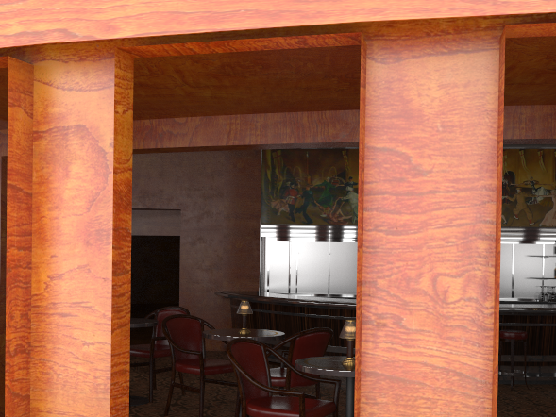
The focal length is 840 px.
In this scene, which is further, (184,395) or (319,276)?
(319,276)

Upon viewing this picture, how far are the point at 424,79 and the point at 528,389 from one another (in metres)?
9.18

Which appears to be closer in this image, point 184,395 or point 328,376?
point 184,395

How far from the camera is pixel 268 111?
5410mm

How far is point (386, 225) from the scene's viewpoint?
110 inches

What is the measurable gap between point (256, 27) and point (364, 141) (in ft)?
1.69

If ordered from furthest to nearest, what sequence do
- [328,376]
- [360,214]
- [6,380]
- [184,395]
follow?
[328,376] → [184,395] → [6,380] → [360,214]

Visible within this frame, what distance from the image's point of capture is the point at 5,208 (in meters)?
6.29

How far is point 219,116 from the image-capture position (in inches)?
219

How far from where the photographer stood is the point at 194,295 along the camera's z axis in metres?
14.4

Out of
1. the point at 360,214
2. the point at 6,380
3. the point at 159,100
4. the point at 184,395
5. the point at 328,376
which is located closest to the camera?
the point at 360,214

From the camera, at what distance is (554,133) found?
16.8 feet

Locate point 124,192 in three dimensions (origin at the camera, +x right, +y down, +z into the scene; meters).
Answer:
(-0.54, -0.06, 2.94)

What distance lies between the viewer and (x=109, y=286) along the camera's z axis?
9.89ft

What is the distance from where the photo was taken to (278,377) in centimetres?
597

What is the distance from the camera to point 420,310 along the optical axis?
277cm

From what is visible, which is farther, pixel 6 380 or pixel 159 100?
pixel 159 100

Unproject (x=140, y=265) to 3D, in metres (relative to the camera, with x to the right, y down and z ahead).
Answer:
(-4.51, 1.86, 27.08)

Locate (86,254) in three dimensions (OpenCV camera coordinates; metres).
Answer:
(-0.71, 0.17, 3.05)

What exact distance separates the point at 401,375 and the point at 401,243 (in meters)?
0.43

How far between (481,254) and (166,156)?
12.0m

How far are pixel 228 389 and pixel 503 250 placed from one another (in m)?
8.04

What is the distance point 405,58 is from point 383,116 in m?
0.20
